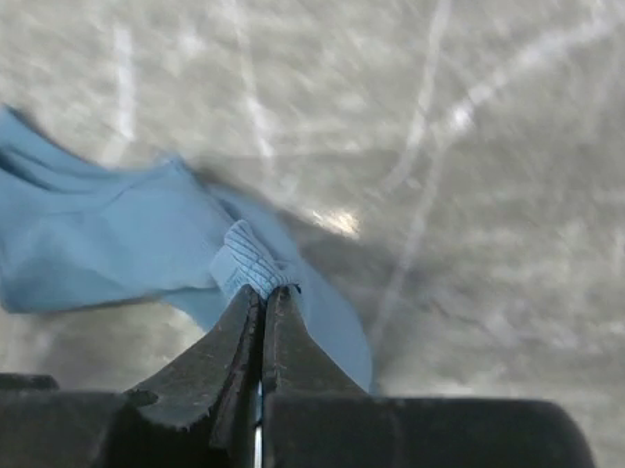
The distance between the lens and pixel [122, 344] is 43.4cm.
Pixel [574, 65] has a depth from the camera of 36.1cm.
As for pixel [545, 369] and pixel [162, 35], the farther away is pixel [162, 35].
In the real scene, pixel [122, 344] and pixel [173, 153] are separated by 16.0cm, point to point.
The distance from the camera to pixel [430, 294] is 37.6cm.
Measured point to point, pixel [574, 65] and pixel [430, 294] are 17.7cm apart.
